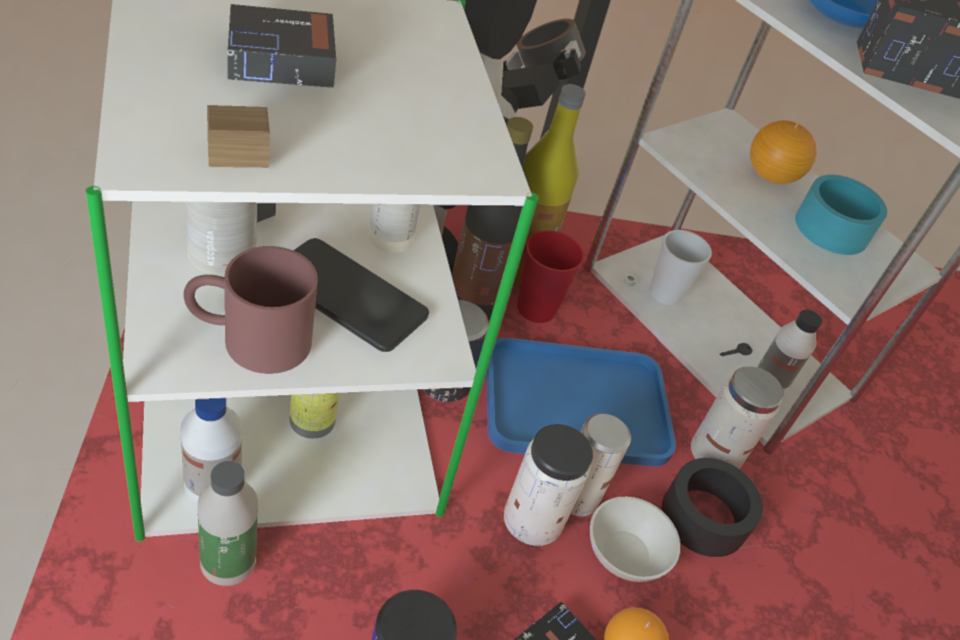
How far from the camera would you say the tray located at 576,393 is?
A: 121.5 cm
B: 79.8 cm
A
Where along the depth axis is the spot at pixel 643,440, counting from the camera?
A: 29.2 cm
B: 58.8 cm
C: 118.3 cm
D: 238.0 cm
C
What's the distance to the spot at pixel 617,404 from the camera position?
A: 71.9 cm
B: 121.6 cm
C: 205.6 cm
B
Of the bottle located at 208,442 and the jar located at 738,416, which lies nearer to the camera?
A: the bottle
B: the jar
A
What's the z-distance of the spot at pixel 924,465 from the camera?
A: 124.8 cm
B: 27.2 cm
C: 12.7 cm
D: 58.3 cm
A
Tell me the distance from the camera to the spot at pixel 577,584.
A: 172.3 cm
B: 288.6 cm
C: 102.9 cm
C
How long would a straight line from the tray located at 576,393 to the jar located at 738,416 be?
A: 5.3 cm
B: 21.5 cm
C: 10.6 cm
B
